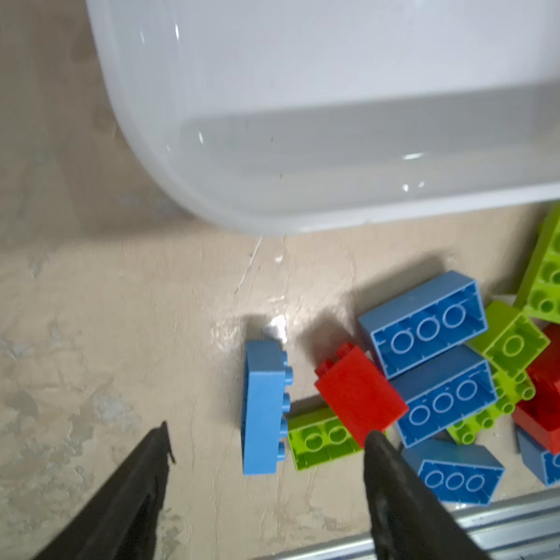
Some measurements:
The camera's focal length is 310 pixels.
Horizontal move in the image needed to bring the small blue brick at (553, 467) to the blue lego at (267, 372): left.
In image terms, the vertical direction the small blue brick at (553, 467) must move to reach the blue lego at (267, 372) is up.
